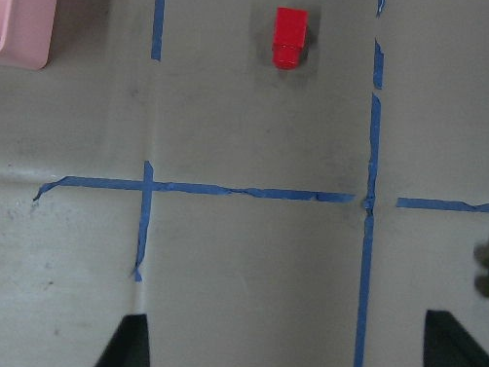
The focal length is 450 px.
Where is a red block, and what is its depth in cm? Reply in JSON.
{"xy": [290, 25], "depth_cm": 45.2}
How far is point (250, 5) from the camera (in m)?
0.484
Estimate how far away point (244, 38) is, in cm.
48.3
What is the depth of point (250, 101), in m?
0.483
